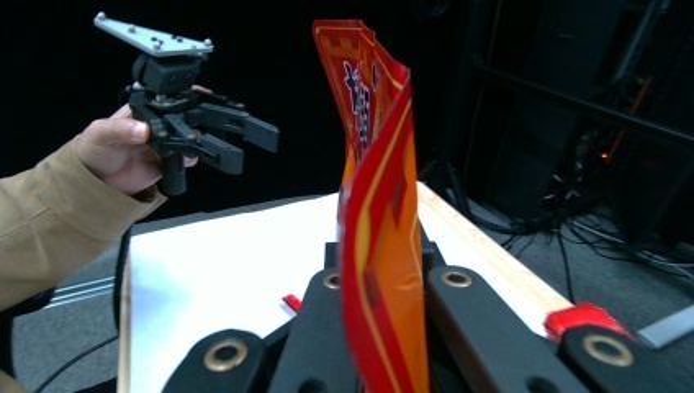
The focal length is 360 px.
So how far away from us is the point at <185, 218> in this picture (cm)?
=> In camera coordinates, the point at <185, 218> has a depth of 127.2 cm.
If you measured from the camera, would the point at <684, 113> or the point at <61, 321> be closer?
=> Between the point at <684, 113> and the point at <61, 321>, the lens is nearest to the point at <61, 321>.
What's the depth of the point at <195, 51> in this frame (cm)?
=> In camera coordinates, the point at <195, 51> has a depth of 31.4 cm.
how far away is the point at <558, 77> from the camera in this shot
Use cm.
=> The point at <558, 77> is at a depth of 138.9 cm.
